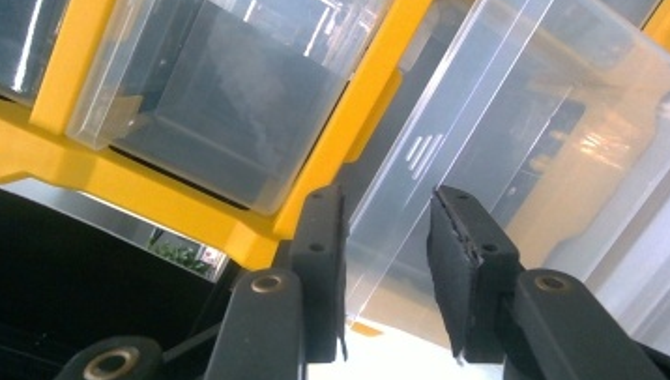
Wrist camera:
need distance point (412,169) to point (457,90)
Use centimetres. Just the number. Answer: 2.1
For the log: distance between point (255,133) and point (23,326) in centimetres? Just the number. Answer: 127.9
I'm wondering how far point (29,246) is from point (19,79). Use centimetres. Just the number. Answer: 114.3
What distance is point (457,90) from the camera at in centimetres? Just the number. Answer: 9.2
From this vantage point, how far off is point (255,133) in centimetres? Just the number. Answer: 16.5
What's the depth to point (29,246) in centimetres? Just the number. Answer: 106.1
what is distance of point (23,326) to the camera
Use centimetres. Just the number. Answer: 109.2
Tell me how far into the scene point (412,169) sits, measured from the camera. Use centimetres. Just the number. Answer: 9.8
